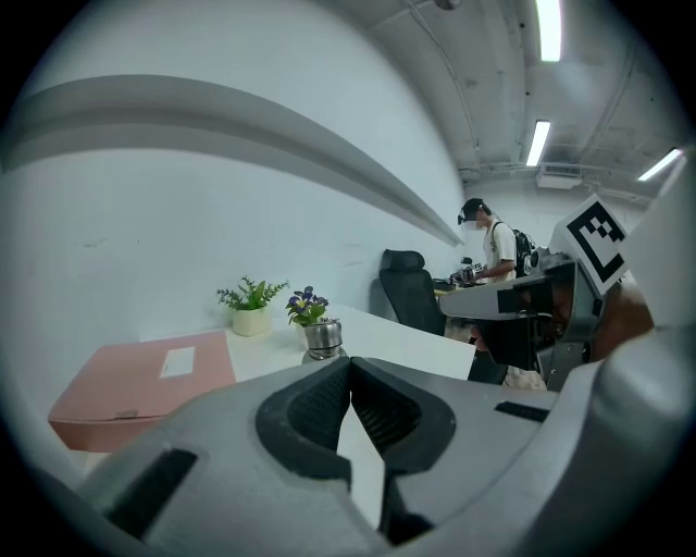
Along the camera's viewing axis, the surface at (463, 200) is 3.25 meters out.
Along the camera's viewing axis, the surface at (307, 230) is 0.67 meters out.
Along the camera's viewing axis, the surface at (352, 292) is 0.93 meters out.
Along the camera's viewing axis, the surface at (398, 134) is 0.86 meters out.
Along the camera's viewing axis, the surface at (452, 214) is 2.20 meters out.
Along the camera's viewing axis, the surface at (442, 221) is 1.78 meters out.
